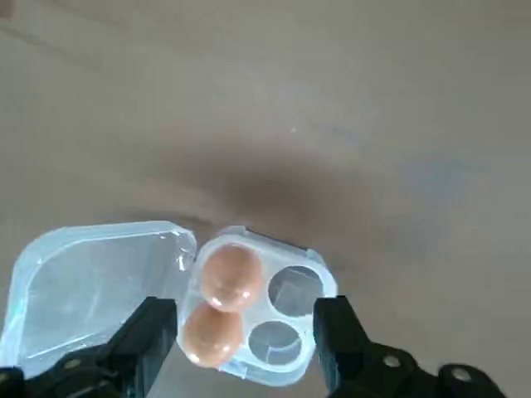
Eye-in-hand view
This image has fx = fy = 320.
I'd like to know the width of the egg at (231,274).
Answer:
I'd estimate 41 millimeters.
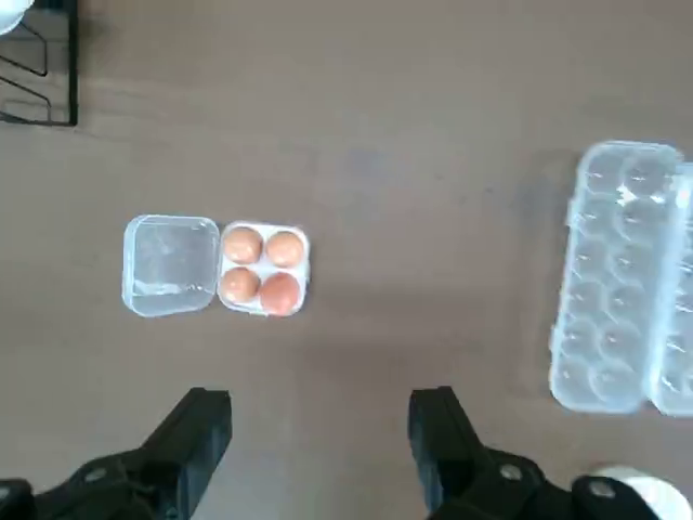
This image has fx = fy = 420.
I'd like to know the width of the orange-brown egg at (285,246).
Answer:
I'd estimate 41 millimeters.
